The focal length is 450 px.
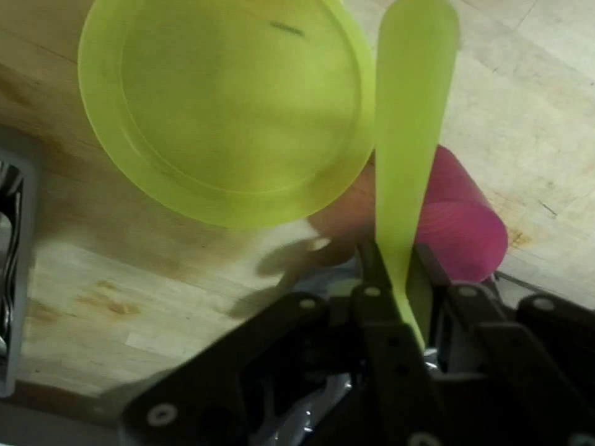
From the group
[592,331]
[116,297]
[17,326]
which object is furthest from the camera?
[116,297]

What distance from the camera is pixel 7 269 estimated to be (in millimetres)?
375

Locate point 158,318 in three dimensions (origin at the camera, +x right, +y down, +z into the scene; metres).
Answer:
(-0.136, 0.094, 0.449)

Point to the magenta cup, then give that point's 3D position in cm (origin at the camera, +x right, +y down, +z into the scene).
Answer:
(465,241), at (9.8, 1.1, 26.3)

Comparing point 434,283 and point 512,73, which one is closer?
point 434,283

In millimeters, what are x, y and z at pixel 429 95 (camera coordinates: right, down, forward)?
(39, -37, 133)

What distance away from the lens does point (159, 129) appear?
12.43 inches

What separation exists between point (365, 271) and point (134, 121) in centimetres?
23.0

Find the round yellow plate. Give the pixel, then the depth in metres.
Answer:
[240, 111], 0.305 metres

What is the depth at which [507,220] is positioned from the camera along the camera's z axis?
1.155ft

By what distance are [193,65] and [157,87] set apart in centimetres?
2.9

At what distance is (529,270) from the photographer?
0.386m

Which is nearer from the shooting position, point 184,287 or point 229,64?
point 229,64

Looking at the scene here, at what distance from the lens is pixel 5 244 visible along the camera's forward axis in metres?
0.359

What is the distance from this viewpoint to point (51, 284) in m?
0.424

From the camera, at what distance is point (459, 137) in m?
0.309

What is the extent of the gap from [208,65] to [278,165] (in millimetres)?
83

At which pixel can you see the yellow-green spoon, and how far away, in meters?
[416, 93], 0.133 meters

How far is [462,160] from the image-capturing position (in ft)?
1.051

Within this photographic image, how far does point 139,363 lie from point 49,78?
12.48 inches
